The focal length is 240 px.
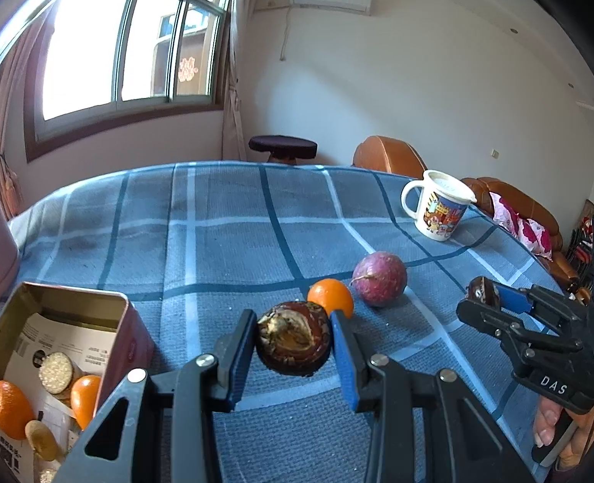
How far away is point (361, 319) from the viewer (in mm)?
193

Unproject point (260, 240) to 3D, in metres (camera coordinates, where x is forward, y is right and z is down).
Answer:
(0.264, -0.042, -0.002)

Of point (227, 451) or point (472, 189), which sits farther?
point (472, 189)

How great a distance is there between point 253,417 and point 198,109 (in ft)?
6.64

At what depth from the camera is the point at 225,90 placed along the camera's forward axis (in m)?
1.83

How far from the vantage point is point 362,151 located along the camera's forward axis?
1.67 meters

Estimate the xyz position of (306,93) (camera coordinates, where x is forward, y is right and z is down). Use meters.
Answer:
(2.020, 0.097, -1.490)

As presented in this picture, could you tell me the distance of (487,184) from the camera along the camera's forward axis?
1813 mm

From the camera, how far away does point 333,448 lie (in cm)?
9.8

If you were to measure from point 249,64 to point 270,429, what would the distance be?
106.53 inches

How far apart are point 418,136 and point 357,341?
2554 millimetres

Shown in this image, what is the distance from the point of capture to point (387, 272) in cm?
18.6

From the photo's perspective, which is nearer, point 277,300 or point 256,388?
point 256,388

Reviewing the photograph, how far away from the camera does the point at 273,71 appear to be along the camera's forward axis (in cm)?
193.3

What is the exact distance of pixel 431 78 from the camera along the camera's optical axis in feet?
5.40

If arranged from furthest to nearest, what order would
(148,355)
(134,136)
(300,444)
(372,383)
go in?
1. (134,136)
2. (148,355)
3. (300,444)
4. (372,383)

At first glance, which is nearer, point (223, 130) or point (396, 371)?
point (396, 371)

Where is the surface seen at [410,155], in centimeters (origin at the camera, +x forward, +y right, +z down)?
(118.7, 65.7, -50.6)

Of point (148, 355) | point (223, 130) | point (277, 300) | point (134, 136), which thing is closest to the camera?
point (148, 355)

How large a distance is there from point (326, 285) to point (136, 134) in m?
1.45

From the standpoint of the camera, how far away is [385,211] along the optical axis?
37.7 cm

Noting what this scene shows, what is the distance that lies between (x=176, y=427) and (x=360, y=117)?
2.48 meters

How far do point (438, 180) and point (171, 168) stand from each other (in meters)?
0.43
